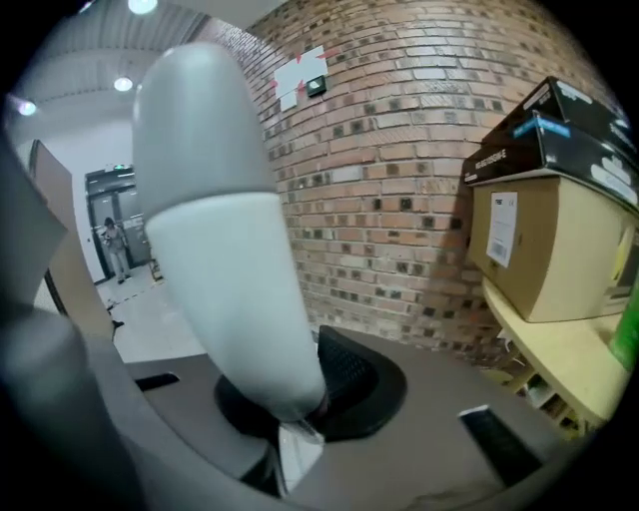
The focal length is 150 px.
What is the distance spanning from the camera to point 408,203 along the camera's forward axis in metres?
0.452

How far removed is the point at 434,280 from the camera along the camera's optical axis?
1.553 ft

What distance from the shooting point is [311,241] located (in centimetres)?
72.4

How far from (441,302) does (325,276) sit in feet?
1.723

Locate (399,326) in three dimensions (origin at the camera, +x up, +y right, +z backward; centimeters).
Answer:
(-33.9, 39.3, -60.3)

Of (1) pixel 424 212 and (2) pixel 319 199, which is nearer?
(1) pixel 424 212

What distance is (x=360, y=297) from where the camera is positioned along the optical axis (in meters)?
0.672

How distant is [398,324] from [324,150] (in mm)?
826

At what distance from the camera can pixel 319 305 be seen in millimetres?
838

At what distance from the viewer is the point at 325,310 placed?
2.691ft

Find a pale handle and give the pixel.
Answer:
[221, 231]

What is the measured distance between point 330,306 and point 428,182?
0.714 metres

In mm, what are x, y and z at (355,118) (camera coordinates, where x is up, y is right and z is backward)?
(500, 152, -435)

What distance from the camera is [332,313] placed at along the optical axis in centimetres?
80.0

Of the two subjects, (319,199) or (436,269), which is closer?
(436,269)

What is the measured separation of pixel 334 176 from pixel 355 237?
260 millimetres

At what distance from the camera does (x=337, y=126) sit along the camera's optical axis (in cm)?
47.8

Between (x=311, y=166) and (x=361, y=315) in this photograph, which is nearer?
(x=311, y=166)
